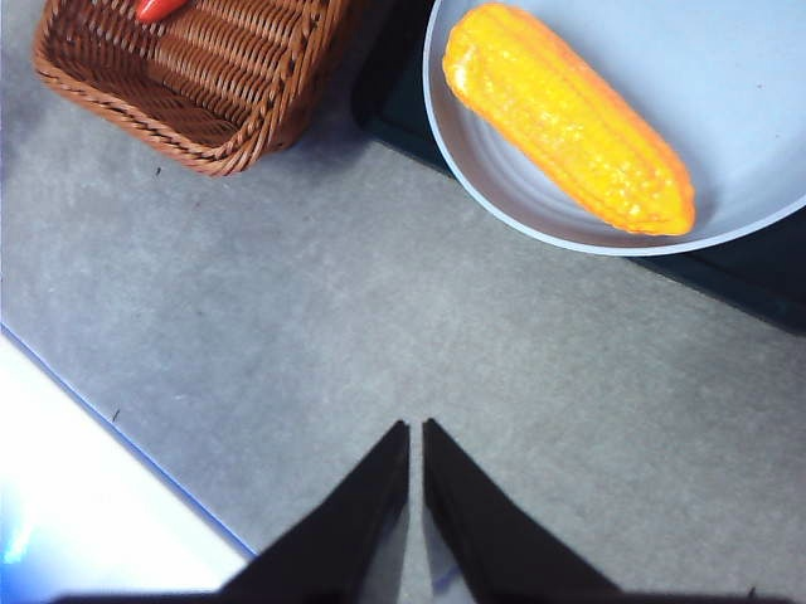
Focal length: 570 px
> How long is the corn at its longest point in millimetres?
Approximately 134 mm.
> Say the depth of the corn. Answer in millimetres.
Approximately 230 mm.
> Need depth of the plate from the camera. Answer in millimetres.
Approximately 249 mm.
